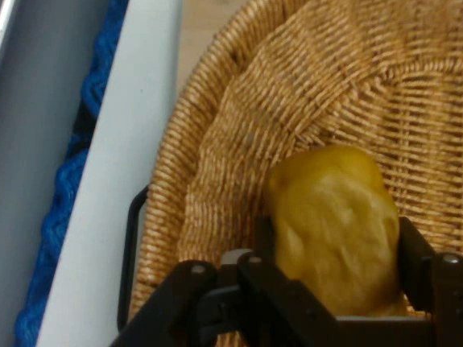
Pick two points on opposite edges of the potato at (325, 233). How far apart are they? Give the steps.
Real span ≈ 4.1 cm
Edge pixels: (275, 238), (398, 227)
Span in pixels = √((398 - 275)² + (238 - 227)²) = 123 px
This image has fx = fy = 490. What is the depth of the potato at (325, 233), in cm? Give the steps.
Distance from the camera = focal length · real span / span in pixels = 490 · 4.1 / 123 = 16.3 cm
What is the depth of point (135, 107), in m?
0.28
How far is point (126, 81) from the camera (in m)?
0.28
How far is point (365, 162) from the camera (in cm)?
17.4
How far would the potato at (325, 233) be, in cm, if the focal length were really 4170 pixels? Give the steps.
Distance from the camera = focal length · real span / span in pixels = 4170 · 4.1 / 123 = 139.0 cm
